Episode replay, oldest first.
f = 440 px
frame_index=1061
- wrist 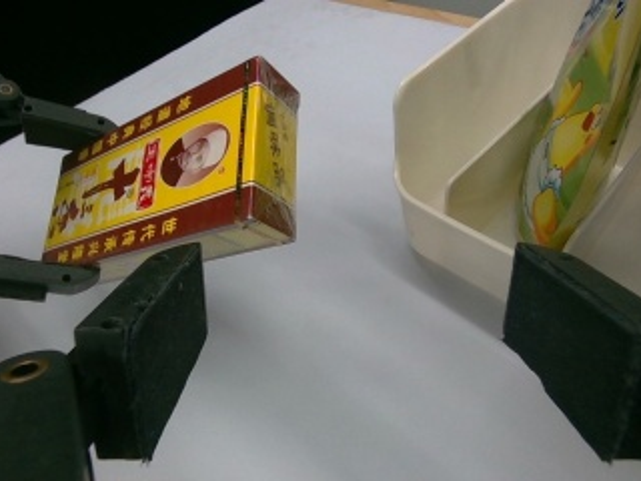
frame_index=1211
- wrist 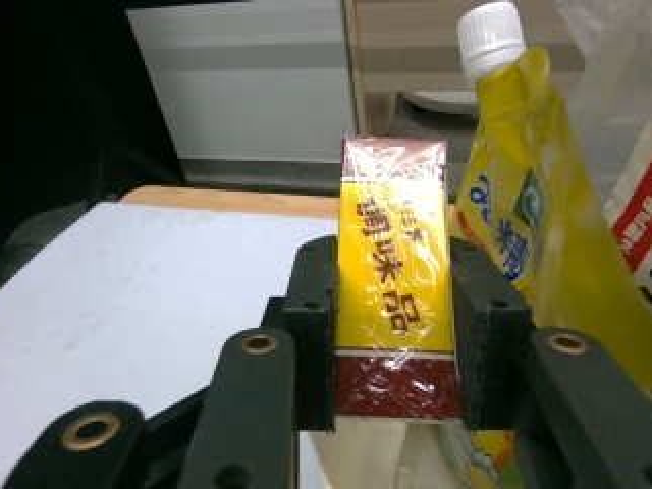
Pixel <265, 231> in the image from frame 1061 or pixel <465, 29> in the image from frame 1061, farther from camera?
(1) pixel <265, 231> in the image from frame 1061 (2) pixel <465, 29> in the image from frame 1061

2

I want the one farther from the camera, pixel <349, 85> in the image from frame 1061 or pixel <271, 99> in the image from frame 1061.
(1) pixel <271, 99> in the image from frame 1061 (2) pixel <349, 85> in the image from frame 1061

2

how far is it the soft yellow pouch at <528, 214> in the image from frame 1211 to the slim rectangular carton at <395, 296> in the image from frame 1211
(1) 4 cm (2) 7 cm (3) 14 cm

2

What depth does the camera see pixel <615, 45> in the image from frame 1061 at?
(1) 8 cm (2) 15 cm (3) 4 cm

2

